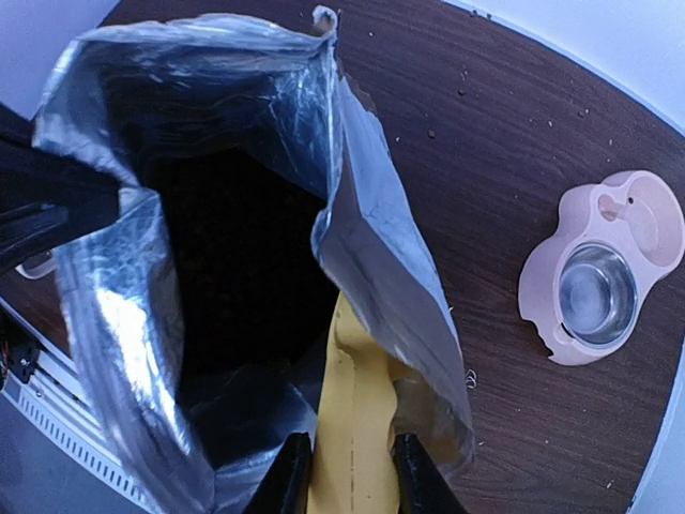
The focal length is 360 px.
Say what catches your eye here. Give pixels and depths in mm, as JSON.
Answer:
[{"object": "yellow scoop", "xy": [353, 429], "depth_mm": 86}, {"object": "steel insert", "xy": [594, 290], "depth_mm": 367}]

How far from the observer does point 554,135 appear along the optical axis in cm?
42.5

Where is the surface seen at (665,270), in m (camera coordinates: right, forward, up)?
(0.401, 0.337, -0.020)

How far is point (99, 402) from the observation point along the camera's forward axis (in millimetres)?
85

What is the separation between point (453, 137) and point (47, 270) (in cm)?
49.9

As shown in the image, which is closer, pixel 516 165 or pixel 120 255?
pixel 120 255

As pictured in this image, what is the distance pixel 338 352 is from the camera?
0.12 meters

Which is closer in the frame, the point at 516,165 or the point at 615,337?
the point at 615,337

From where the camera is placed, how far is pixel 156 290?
0.10m

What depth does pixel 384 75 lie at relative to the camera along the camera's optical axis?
0.43 meters

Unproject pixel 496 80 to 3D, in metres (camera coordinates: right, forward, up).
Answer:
(0.207, 0.440, 0.242)

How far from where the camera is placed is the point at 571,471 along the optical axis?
0.34 m

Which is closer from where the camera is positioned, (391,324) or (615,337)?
(391,324)

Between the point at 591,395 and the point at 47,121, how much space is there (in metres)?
0.52

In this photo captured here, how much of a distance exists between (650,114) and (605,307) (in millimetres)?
386

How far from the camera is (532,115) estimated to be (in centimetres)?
43.0

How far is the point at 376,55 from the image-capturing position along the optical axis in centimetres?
44.2

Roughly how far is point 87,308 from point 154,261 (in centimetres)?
2.7
